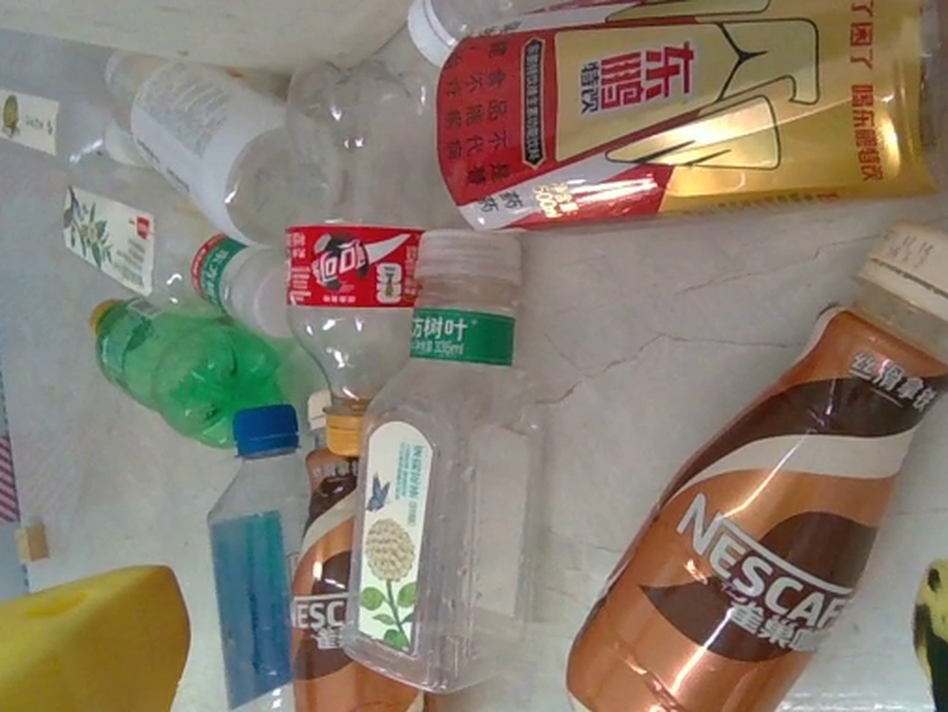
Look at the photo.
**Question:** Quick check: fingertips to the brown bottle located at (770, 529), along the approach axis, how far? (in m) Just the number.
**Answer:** 0.074

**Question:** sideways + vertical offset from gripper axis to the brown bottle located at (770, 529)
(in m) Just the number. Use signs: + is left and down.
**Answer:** -0.056, 0.054

